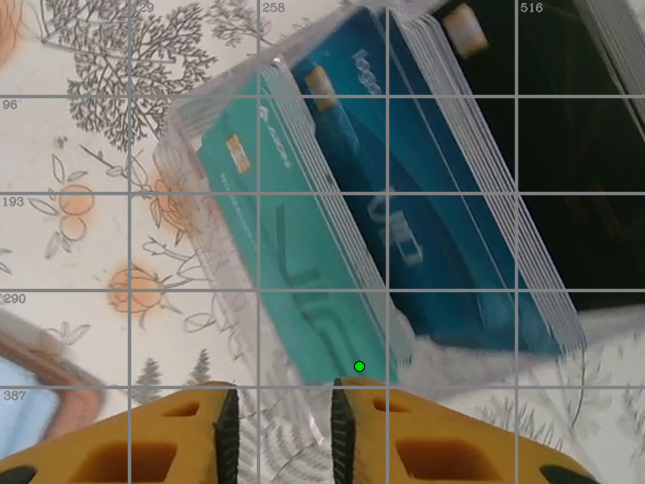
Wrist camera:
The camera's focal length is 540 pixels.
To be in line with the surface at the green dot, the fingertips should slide 2 cm to the right.
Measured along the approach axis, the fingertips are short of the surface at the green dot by 5 cm.
